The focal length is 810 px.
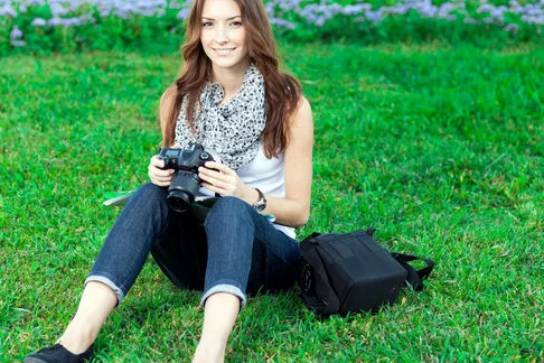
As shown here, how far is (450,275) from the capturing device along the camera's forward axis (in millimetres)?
3488

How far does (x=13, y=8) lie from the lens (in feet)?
23.1

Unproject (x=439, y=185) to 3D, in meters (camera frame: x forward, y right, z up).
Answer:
(4.61, 0.95, -0.02)

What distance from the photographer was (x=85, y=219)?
4054 millimetres

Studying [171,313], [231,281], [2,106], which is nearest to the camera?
[231,281]

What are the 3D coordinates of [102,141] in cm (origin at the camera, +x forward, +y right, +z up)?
(509, -107, 25)

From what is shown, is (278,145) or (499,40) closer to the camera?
(278,145)

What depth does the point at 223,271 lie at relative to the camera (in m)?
2.67

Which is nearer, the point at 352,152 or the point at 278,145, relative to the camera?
the point at 278,145

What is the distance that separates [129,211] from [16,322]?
2.28ft

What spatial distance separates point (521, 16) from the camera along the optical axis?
7.69 meters

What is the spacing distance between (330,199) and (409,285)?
47.0 inches

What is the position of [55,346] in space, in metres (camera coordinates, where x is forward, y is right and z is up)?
(2.65, -0.71, -0.54)

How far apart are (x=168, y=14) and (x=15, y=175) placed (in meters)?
3.46

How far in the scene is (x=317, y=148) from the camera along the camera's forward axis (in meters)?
5.19

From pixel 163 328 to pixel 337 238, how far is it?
748mm

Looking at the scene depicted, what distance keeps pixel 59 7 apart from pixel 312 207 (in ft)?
12.8

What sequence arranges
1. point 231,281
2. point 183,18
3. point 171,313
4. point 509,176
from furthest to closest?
point 183,18
point 509,176
point 171,313
point 231,281

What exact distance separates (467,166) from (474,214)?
0.63 meters

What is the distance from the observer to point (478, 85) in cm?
603

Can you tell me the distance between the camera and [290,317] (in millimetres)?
3114

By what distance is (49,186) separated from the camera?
14.4 feet
